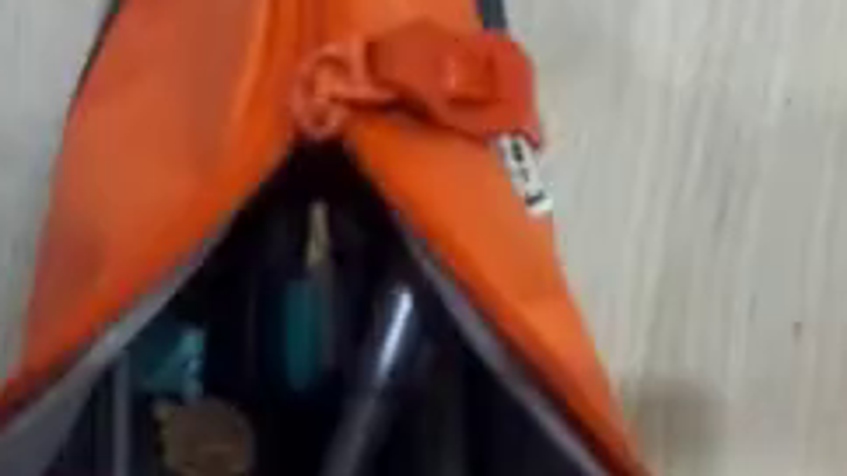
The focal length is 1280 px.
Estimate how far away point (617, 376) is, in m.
0.296
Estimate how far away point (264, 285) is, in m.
0.259
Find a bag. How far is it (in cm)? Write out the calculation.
Pixel: (306, 131)
Edges: (23, 354), (621, 422)
Apparent size = sqrt((621 - 23)^2 + (422 - 354)^2) = 602 px
Actual size ≈ 10.1 cm
Depth = focal length * actual size / apparent size = 1280 * 10.1 / 602 = 21.5 cm
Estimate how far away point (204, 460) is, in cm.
26.7
